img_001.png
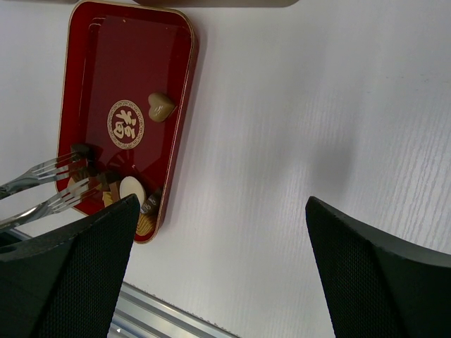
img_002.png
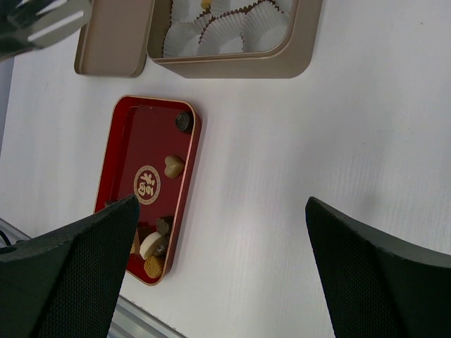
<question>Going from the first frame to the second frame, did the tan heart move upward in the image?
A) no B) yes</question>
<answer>A</answer>
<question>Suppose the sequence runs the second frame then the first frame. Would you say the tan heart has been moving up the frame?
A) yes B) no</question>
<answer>A</answer>
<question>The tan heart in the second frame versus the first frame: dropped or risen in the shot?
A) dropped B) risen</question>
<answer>A</answer>
